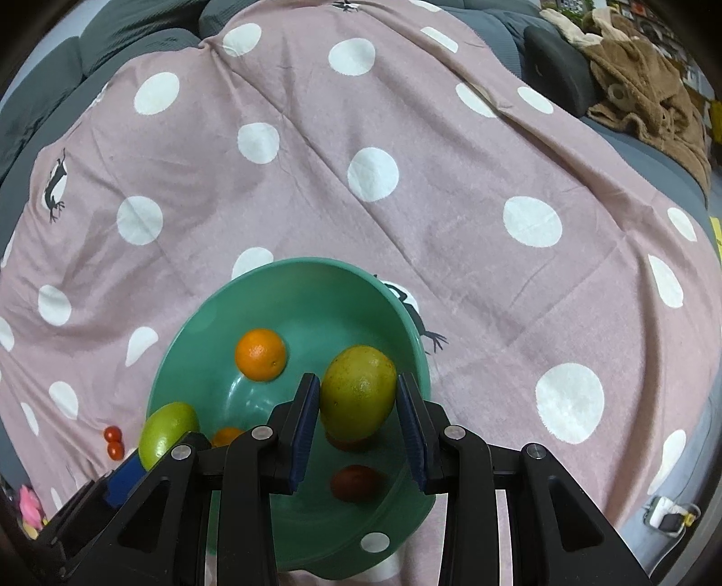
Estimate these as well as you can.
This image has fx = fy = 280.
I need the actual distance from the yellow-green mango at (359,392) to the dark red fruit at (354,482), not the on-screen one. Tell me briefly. Straight line: 86 mm.
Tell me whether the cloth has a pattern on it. Yes, the cloth has a pattern on it.
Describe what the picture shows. A black gripper holds a yellow-green fruit over a green bowl with other fruit in it, on a pinkish cloth with white polka dots.
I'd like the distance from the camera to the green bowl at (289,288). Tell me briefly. Maybe 219 mm.
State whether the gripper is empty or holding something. Holding something
